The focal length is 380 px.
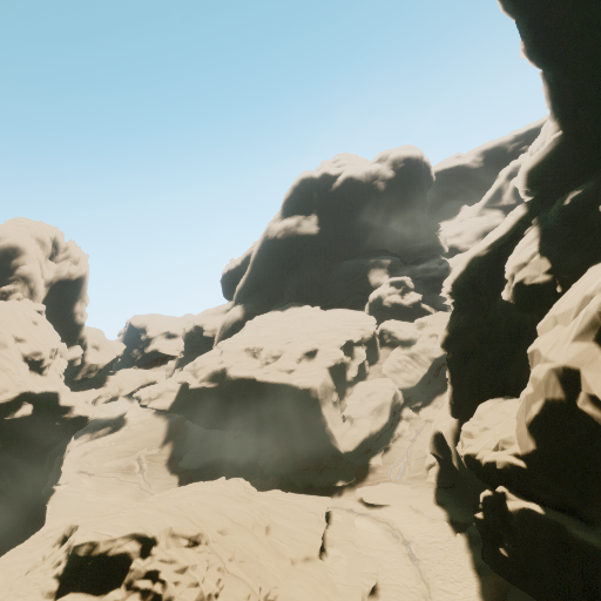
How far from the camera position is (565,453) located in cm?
1394

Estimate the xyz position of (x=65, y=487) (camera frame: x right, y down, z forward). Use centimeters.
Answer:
(-3940, 3140, 5962)

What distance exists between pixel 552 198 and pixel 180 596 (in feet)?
91.7

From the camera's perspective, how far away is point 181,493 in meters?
28.0

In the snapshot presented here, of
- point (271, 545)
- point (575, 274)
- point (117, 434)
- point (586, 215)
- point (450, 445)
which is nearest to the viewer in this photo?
point (575, 274)

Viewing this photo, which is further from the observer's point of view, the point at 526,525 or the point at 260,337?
the point at 260,337

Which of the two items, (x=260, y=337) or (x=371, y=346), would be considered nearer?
(x=371, y=346)

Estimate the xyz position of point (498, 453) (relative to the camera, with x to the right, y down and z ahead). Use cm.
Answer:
(885, 694, 1696)

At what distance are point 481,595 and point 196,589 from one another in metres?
17.4

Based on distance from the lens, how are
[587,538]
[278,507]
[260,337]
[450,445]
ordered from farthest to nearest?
[260,337] → [450,445] → [278,507] → [587,538]

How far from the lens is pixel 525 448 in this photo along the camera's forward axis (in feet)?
51.8

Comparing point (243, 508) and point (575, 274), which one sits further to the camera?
point (243, 508)

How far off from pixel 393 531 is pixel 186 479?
1649 inches

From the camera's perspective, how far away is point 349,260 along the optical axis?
80.6 metres

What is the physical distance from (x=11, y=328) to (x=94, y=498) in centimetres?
3034

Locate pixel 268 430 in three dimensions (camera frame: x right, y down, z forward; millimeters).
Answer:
(-4116, 16302, 45952)

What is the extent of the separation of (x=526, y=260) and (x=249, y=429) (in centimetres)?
4115

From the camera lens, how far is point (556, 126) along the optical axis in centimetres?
2224

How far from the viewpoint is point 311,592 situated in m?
20.8

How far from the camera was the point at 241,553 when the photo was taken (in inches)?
811

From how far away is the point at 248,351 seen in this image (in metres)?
53.9

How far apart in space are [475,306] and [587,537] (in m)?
17.3

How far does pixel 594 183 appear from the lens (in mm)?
19083
